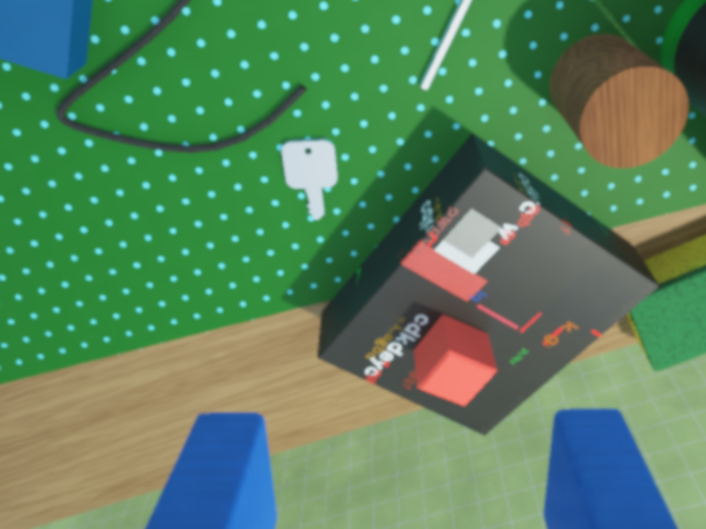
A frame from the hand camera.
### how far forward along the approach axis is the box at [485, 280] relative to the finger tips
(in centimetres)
20.2 cm

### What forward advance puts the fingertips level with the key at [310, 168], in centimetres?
22.5 cm

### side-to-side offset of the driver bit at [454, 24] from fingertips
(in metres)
0.022 m to the right

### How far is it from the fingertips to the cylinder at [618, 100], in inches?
7.8 in

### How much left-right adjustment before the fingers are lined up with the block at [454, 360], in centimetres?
2.4 cm to the right

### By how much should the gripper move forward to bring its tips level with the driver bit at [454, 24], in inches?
8.5 in

